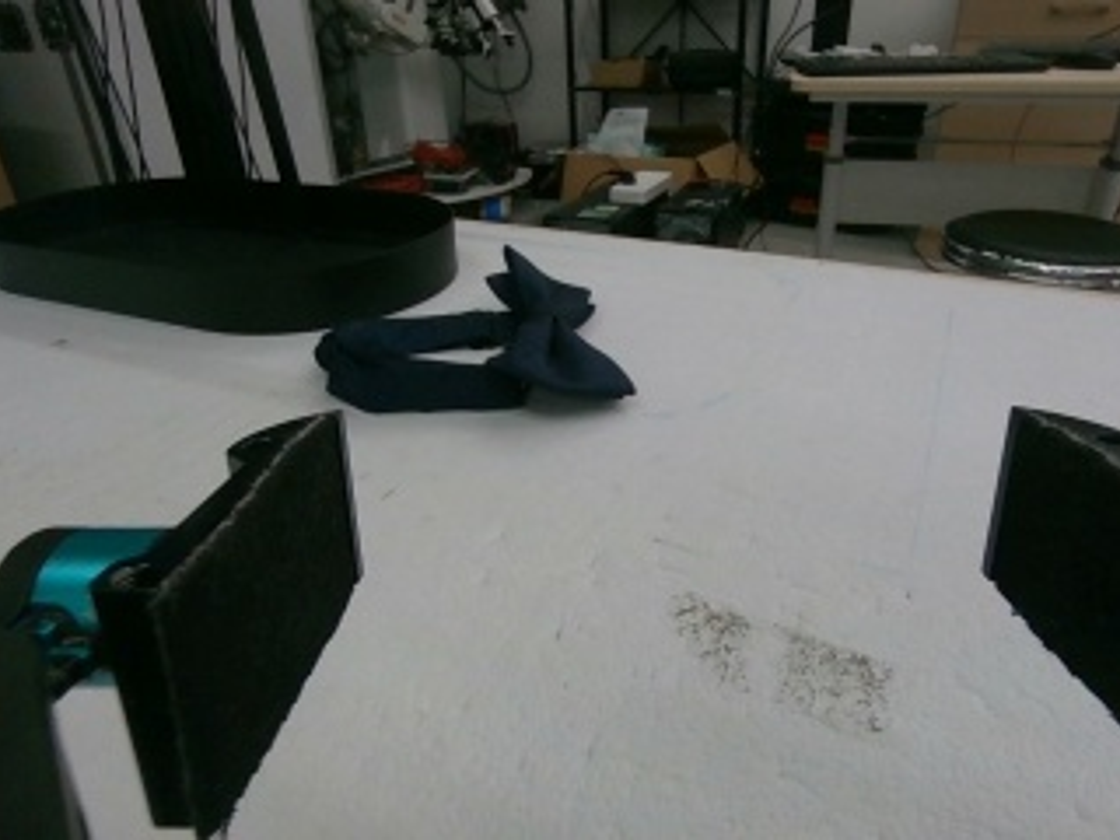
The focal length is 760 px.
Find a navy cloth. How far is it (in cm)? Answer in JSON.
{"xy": [383, 379], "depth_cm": 28.3}
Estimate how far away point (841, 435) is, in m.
0.25
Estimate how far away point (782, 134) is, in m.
2.71
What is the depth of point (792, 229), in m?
2.84
